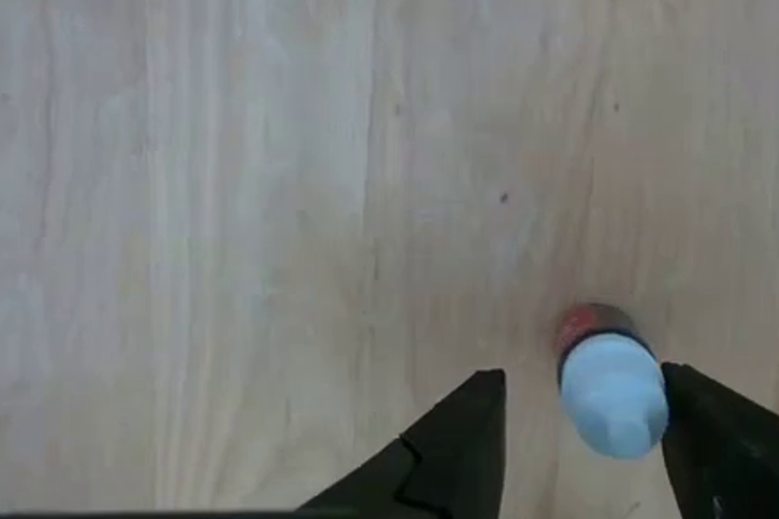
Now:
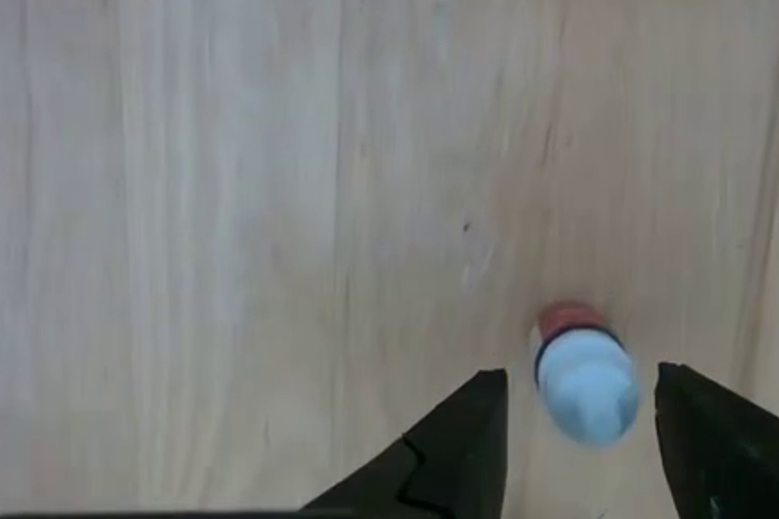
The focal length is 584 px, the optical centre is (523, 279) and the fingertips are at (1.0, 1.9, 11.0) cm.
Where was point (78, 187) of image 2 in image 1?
[98, 146]
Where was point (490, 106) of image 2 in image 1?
[534, 66]
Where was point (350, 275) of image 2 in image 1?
[380, 245]
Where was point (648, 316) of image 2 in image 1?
[690, 312]
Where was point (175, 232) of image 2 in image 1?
[198, 194]
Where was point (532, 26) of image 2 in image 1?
out of view
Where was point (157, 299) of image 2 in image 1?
[178, 265]
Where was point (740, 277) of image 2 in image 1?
out of view
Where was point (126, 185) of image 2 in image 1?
[149, 144]
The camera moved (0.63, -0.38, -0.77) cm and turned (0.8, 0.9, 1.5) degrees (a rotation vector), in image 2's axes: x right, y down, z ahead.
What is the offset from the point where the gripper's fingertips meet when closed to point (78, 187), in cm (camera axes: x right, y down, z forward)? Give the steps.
In image 1: (98, 146)
Lens distortion: small
Without the rotation = (98, 146) rotated by (-0.8, -0.9, -1.5) degrees = (82, 164)
Disparity in y = 164 − 187 = -23 px
Pixels from centre = 164 − 279 = -115 px
Depth = (focal length × move down − pixels from centre × move ahead) ÷ disparity = (584 × (-0.38) − (-115) × (-0.77)) ÷ (-23) = (-221.92 − 88.55) ÷ (-23) = -310.47 ÷ (-23) = 13.5 cm
Right of the camera ≈ -10.5 cm
Down from the camera ≈ -2.2 cm
From the fingertips = (right, down, depth) − fingertips = (-10.5, -2.2, 13.5) − (1.0, 1.9, 11.0) = (-11.5, -4.1, 2.5) cm
Between the fingers? no
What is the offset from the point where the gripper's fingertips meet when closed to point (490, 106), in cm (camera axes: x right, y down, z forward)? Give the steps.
In image 1: (534, 66)
Lens distortion: small
Without the rotation = (534, 66) rotated by (-0.8, -0.9, -1.5) degrees = (519, 75)
Disparity in y = 75 − 106 = -31 px
Pixels from centre = 75 − 279 = -204 px
Depth = (focal length × move down − pixels from centre × move ahead) ÷ disparity = (584 × (-0.38) − (-204) × (-0.77)) ÷ (-31) = (-221.92 − 157.08) ÷ (-31) = -379 ÷ (-31) = 12.2 cm
Right of the camera = (x − centre x) × depth ÷ focal length = (490 − 523) × 12.2 ÷ 584 = -0.7 cm
Down from the camera = (y − centre y) × depth ÷ focal length = (106 − 279) × 12.2 ÷ 584 = -3.6 cm
From the fingertips = (right, down, depth) − fingertips = (-0.7, -3.6, 12.2) − (1.0, 1.9, 11.0) = (-1.7, -5.5, 1.2) cm
Between the fingers? no
